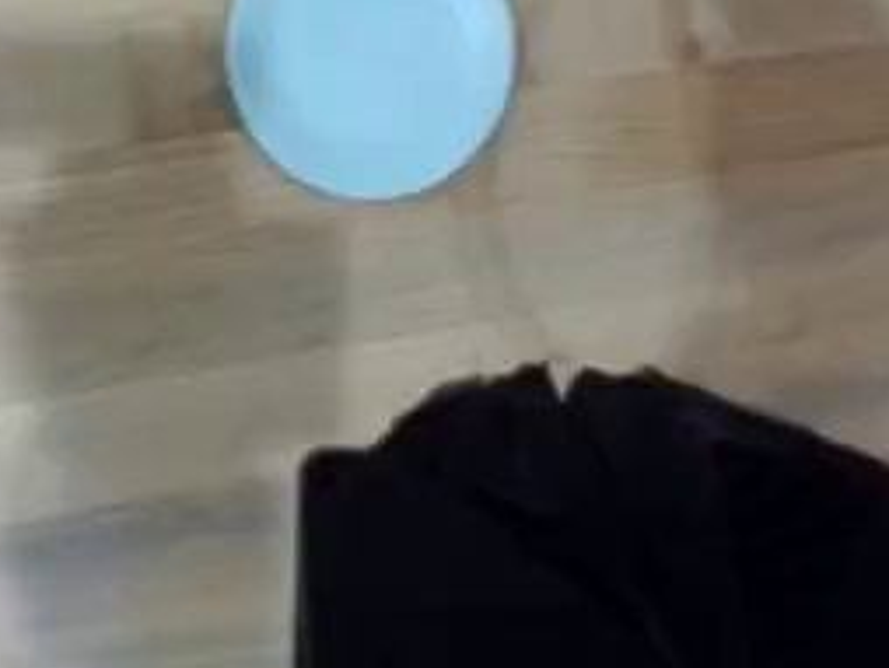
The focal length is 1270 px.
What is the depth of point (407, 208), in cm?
51.1
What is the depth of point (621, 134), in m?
0.527
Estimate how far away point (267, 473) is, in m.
0.510
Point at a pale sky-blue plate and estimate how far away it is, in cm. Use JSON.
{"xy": [369, 29], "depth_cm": 49.7}
